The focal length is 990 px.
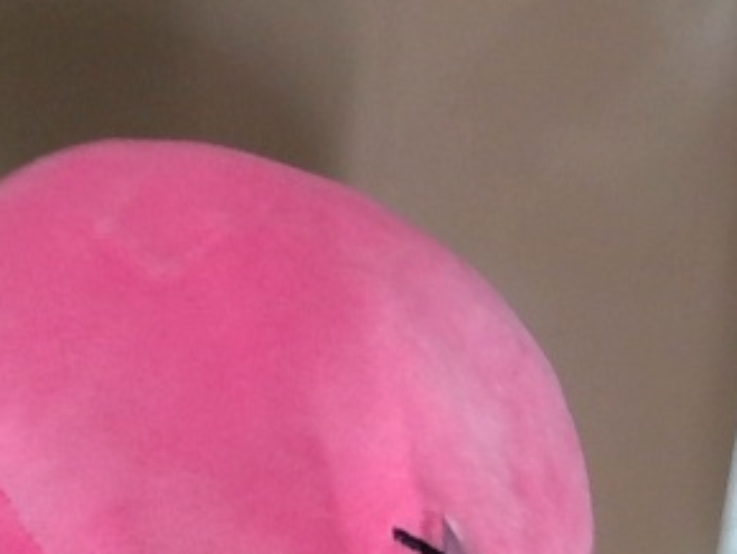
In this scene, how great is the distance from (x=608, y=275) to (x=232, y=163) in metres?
0.296

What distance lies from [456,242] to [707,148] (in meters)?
0.146

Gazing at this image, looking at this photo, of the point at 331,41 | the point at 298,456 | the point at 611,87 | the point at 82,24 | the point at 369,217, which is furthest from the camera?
the point at 611,87

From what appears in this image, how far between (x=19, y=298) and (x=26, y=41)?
212 millimetres

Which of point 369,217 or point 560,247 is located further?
point 560,247

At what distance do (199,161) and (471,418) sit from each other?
0.351 ft

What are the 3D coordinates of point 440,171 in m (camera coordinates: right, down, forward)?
(0.034, -0.049, 0.473)

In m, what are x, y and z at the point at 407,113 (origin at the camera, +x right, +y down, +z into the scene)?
(0.018, -0.075, 0.462)

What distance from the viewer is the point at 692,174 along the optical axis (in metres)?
0.517

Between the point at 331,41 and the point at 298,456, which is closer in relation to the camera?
the point at 298,456

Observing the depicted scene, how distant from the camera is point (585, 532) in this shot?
0.717 feet

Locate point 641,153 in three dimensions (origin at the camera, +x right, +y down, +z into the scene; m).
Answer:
(0.138, -0.062, 0.504)

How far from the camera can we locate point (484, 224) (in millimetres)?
486

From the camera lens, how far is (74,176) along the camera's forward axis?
26.5 cm

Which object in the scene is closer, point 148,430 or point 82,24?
point 148,430

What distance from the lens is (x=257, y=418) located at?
20.1 cm

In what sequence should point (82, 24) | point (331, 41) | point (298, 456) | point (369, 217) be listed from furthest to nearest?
point (331, 41), point (82, 24), point (369, 217), point (298, 456)

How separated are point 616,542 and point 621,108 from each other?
0.802ft

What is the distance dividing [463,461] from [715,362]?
387 mm

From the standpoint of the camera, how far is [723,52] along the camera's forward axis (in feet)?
1.659

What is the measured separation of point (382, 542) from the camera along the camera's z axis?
182 millimetres

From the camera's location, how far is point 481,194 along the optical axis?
48.2 cm

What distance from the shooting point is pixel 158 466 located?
0.638 ft
